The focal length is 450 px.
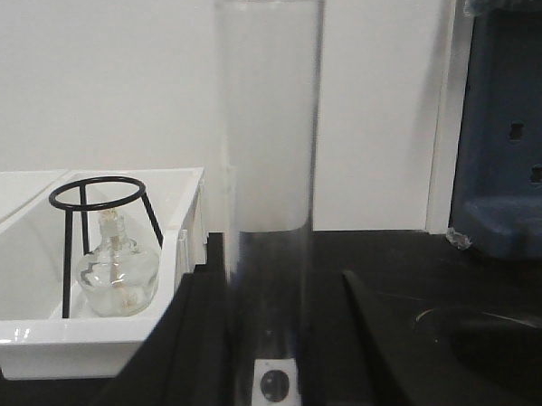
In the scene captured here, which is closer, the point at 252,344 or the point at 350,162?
the point at 252,344

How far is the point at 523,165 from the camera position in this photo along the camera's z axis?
556 mm

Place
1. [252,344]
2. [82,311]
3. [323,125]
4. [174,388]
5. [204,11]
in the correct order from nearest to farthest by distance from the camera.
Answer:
[174,388]
[252,344]
[82,311]
[204,11]
[323,125]

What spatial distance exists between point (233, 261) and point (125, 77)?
0.507 meters

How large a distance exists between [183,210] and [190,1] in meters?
0.268

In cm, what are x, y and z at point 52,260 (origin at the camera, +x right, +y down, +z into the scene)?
(-21.9, 5.8, 45.0)

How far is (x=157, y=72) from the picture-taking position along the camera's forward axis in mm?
542

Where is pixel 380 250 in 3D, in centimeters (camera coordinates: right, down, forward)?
(13.7, 5.9, 56.2)

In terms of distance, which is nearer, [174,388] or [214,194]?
[174,388]

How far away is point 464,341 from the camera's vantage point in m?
0.418

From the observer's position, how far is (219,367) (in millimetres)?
78

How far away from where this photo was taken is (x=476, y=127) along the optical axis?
0.538 m

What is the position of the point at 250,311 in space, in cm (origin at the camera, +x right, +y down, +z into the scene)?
(-0.4, 2.2, 9.3)

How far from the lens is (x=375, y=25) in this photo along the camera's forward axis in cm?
52.4

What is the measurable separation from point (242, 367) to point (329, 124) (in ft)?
1.630

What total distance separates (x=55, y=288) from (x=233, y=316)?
425 mm

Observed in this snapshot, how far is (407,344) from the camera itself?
0.263ft

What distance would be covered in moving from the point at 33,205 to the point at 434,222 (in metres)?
0.478

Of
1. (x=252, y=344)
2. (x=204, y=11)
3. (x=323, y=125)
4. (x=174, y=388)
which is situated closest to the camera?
(x=174, y=388)

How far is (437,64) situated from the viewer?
0.540m

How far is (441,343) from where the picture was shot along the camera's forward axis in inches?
15.80

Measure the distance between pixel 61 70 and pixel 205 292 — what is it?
1.753 ft

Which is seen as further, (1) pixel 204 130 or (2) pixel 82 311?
(1) pixel 204 130
